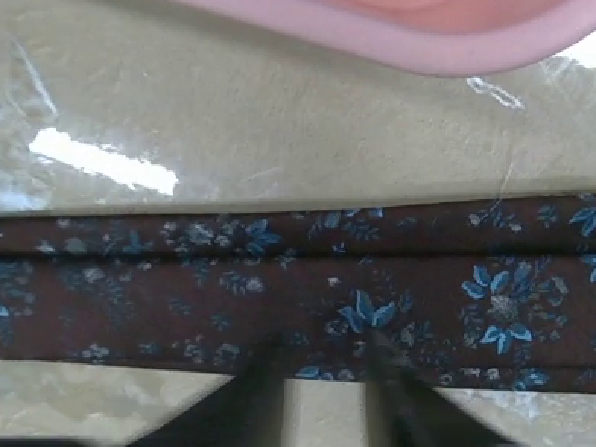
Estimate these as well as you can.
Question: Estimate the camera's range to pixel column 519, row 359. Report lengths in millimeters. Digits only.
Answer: 163

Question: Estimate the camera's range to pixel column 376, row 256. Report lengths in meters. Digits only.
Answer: 0.167

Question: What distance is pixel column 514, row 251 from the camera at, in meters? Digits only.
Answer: 0.162

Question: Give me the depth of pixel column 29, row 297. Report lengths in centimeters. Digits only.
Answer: 17.9

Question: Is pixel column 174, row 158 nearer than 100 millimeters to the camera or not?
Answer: No.

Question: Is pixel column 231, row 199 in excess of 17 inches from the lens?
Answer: No.

